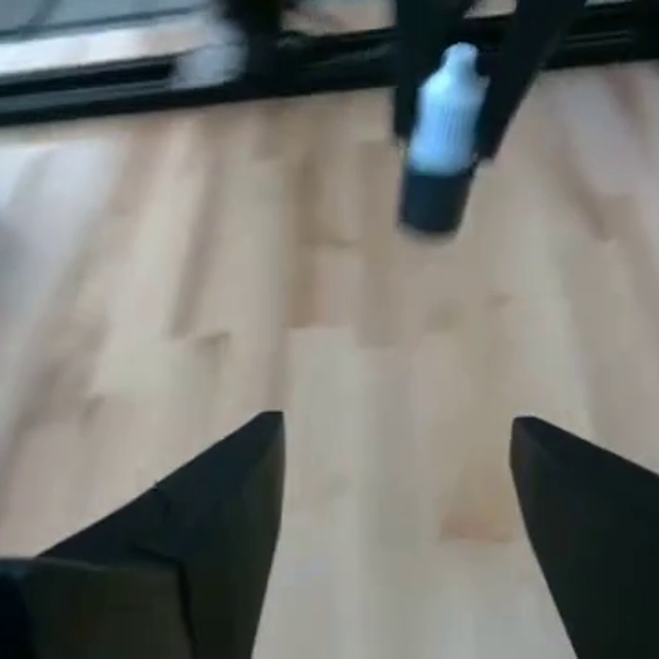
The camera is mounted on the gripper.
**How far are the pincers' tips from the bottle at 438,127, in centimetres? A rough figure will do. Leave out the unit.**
7

